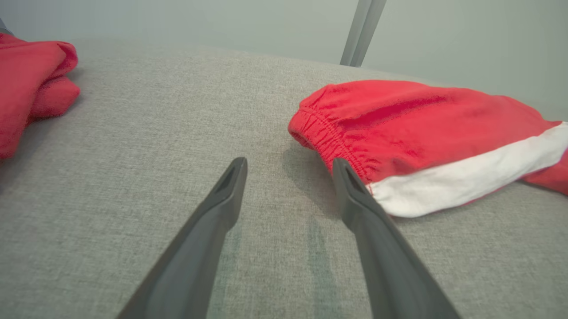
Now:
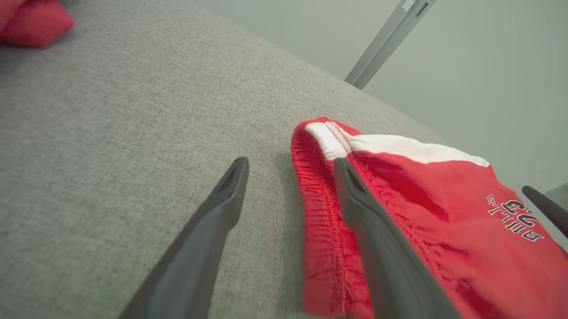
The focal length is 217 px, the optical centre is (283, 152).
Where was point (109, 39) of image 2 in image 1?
[110, 93]
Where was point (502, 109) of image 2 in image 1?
[519, 36]
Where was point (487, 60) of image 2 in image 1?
out of view
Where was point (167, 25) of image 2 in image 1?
[152, 67]
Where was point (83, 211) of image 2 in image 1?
[108, 217]
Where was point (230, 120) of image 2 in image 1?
[212, 126]
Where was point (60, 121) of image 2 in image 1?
[84, 161]
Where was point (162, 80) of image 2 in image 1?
[154, 111]
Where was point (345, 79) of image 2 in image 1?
[340, 60]
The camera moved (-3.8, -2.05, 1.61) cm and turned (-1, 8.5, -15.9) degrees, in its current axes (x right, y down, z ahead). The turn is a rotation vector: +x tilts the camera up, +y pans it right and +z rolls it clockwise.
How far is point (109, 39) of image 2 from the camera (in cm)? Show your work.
Match in image 1: (110, 93)
Lens distortion: too large to triangulate
Depth ~ 15.6 cm
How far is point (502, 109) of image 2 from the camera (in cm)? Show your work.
Match in image 1: (519, 36)
Lens distortion: too large to triangulate
Depth ~ 63.0 cm
